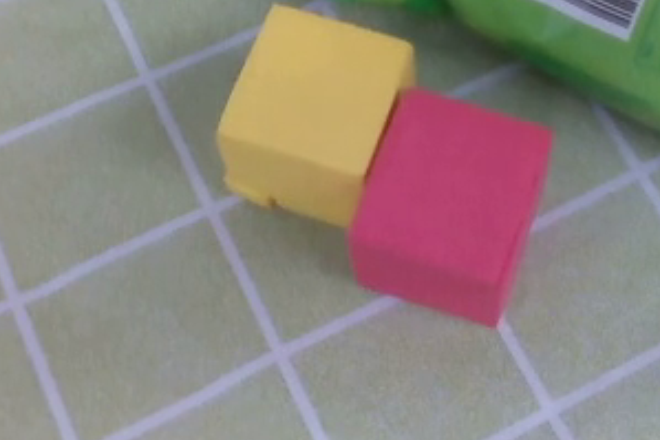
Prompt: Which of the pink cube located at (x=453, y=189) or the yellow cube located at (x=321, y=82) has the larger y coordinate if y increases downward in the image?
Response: the pink cube

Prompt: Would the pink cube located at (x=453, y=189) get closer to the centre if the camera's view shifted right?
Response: yes

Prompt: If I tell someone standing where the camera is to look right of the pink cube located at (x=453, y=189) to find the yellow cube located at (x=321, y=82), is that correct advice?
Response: no

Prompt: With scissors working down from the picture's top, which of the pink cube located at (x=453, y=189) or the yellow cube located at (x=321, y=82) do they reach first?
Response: the yellow cube

